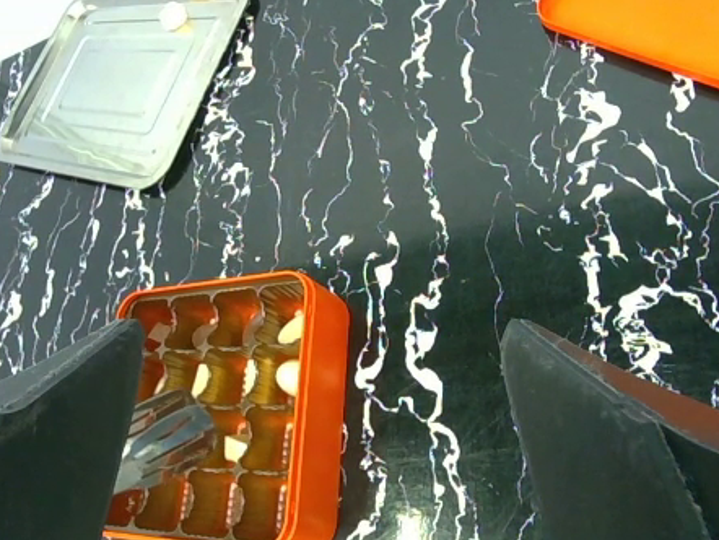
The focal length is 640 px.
Need the farther of the surface at 87,316 and the surface at 257,339 from the camera.
a: the surface at 87,316 b: the surface at 257,339
a

What's the z-distance of the surface at 638,239 from the camera?
a: 28.0cm b: 19.5cm c: 58.2cm d: 40.4cm
d

Is the surface at 713,529 in front of the surface at 420,272, as seen from the camera?
a: No b: Yes
b

Quick one: depth of the box at 324,409?
a: 43.0cm b: 21.2cm
a

